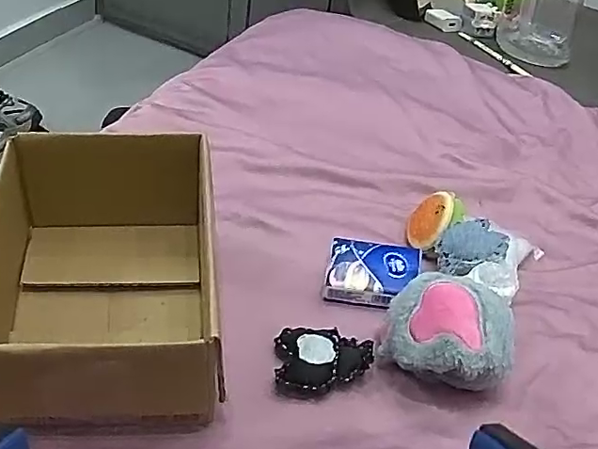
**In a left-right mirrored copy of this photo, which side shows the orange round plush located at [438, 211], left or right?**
left

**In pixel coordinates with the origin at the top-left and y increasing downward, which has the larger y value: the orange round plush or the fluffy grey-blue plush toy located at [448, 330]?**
the fluffy grey-blue plush toy

